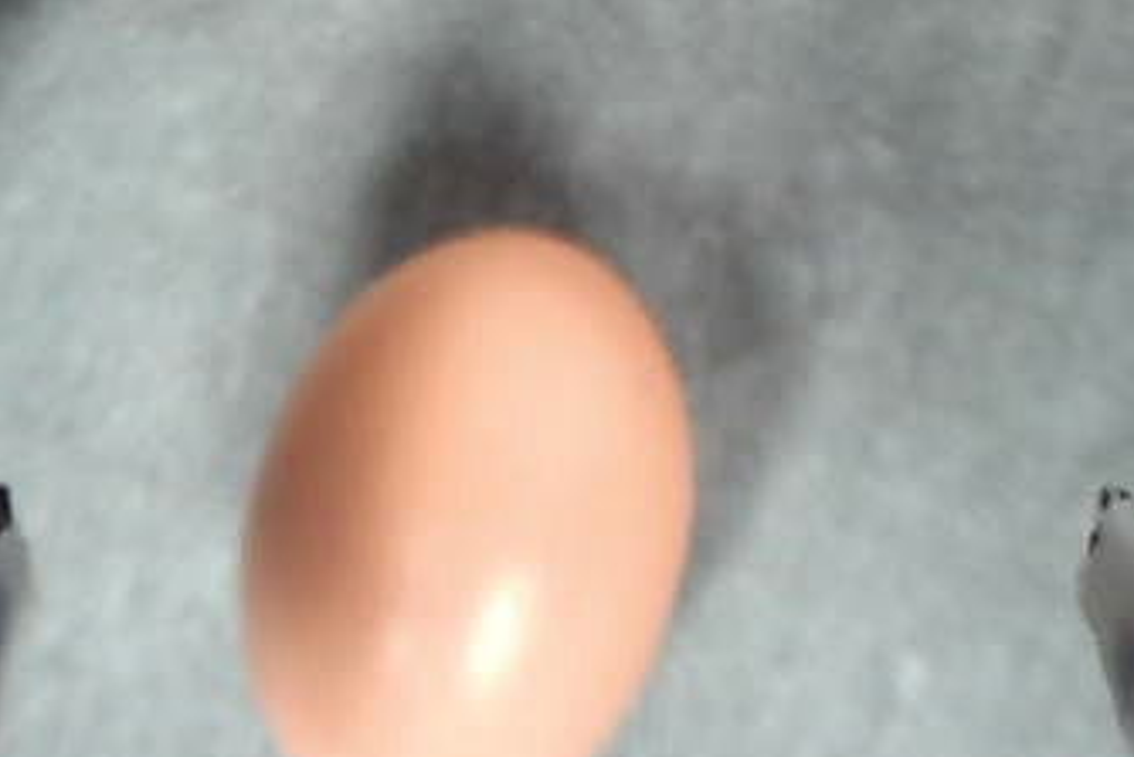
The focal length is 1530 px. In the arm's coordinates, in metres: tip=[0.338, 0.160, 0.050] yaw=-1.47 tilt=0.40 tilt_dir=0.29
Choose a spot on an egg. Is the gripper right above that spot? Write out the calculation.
Egg: at (473, 524)
Spot straight below the gripper: (566, 517)
Error right in the picture ~ -0.009 m
Error up in the picture ~ 0.000 m
Picture right, in the arm's axes = (cos(yaw), sin(yaw)) = (cos(-1.47), sin(-1.47)) = (0.101, -0.995)
Picture up, in the arm's axes = (-sin(yaw), cos(yaw)) = (0.995, 0.101)
Move = error right * picture right + error up * picture up = -0.009 * (0.101, -0.995) + 0.000 * (0.995, 0.101) = (-0.001, 0.009) m
New position = tip + move = (0.338, 0.160) + (-0.001, 0.009) = (0.337, 0.169) m
Distance to move = sqrt((-0.001)**2 + 0.009**2) = 0.009 m
Lined up (within 0.02 m)? 0.009 < 0.02, so yes
